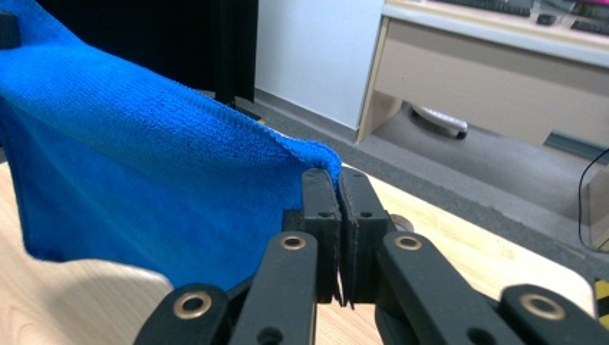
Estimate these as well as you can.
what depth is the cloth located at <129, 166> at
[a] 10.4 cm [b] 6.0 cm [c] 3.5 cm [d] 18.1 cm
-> d
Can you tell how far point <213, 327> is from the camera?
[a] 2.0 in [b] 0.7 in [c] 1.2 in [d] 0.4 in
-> a
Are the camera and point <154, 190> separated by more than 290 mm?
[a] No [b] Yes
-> a
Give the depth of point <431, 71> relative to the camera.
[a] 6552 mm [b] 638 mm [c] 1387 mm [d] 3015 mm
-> c
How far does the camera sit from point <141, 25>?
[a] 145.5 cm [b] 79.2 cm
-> a
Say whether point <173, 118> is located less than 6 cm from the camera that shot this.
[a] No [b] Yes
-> a
